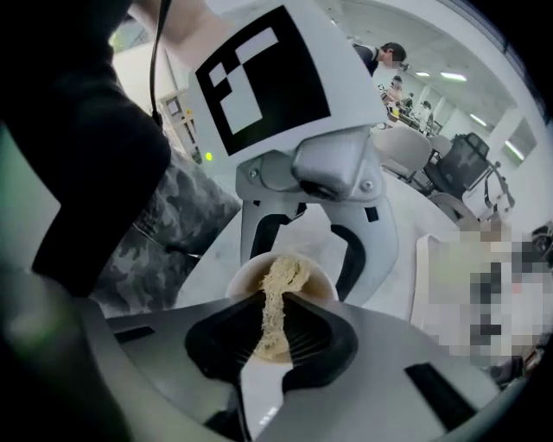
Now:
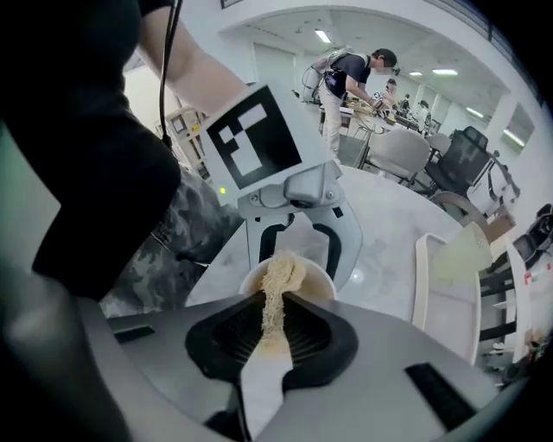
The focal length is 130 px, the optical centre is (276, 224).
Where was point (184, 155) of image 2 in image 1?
[178, 140]
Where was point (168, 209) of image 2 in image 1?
[153, 195]
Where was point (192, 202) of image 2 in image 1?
[183, 187]
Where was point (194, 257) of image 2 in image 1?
[186, 249]
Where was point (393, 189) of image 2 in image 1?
[395, 185]
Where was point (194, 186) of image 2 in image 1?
[186, 168]
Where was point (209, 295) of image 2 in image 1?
[202, 292]
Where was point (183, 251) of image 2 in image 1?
[173, 243]
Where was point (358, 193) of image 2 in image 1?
hidden
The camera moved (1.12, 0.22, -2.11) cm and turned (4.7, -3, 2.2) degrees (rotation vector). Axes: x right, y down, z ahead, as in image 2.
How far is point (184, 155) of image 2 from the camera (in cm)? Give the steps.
In image 1: (178, 140)
Lens distortion: too large to triangulate
Depth ≈ 126.9 cm
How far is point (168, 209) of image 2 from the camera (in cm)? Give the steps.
In image 1: (153, 195)
Lens distortion: too large to triangulate
Depth ≈ 15.5 cm
